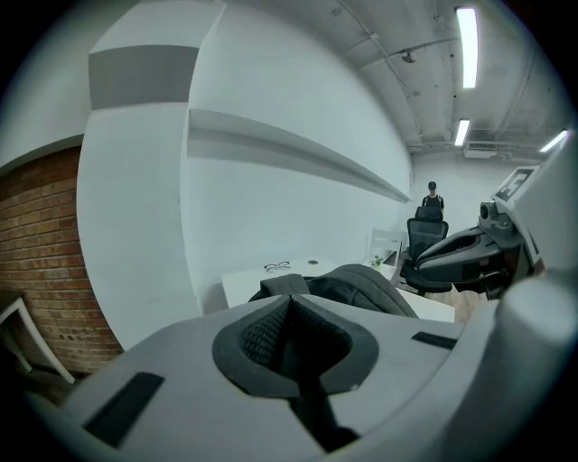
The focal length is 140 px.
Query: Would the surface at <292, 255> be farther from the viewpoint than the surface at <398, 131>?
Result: nope
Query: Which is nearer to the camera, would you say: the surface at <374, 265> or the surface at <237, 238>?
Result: The surface at <237, 238>, I think.
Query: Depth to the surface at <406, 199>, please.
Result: 3.32 metres, roughly.
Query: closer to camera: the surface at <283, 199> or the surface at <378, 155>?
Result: The surface at <283, 199> is nearer.
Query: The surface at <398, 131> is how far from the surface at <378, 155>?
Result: Around 2.26 metres.
